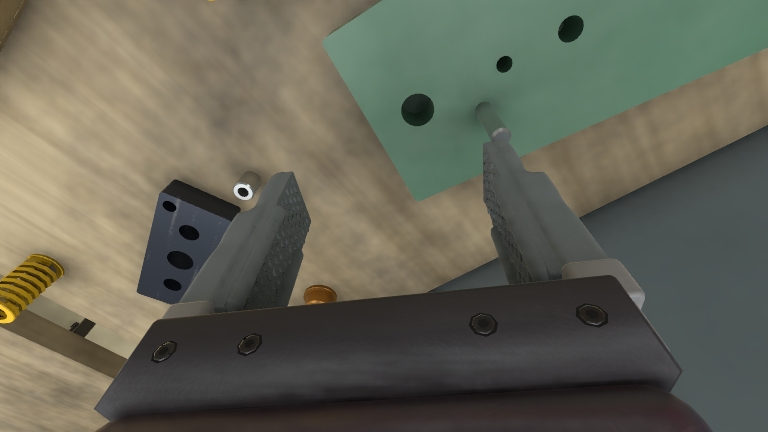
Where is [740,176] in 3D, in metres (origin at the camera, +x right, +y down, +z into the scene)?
(0.237, -0.026, 0.229)

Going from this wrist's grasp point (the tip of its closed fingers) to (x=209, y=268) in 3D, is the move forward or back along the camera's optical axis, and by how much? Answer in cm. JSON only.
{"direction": "back", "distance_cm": 5.1}

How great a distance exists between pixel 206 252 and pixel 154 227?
4.4cm

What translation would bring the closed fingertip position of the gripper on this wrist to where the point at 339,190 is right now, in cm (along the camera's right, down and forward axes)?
(-3.9, -0.7, 12.6)

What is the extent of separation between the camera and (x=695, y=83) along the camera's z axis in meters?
0.225

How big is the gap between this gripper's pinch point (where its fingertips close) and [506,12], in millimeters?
113

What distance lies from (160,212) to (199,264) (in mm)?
57

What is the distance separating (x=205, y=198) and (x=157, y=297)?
0.423 ft

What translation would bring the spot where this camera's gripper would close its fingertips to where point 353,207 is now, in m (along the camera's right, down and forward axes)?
(-0.028, 0.007, 0.135)

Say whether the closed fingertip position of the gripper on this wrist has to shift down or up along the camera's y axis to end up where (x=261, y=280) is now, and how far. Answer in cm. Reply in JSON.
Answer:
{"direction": "down", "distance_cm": 3.4}

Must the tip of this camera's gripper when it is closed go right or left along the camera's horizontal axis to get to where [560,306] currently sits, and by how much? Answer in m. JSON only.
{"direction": "right", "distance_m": 0.028}

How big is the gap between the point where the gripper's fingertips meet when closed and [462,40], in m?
0.097

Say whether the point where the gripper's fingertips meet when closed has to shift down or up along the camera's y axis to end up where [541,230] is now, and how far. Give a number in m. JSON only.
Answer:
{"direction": "down", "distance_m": 0.018}

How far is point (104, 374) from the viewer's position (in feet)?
1.487

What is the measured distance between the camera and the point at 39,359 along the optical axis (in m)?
0.435

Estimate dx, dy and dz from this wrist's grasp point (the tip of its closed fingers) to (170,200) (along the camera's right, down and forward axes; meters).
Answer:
(-0.167, 0.002, 0.111)

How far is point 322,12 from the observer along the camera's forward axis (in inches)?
8.13

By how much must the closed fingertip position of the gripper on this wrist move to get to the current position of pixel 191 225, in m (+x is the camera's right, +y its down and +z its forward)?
(-0.158, 0.022, 0.125)

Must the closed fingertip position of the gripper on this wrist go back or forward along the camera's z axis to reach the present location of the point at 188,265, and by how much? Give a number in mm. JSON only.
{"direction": "forward", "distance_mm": 159}

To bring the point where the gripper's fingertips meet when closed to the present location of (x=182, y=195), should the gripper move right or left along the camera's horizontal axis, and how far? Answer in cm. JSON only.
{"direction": "left", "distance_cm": 16.0}
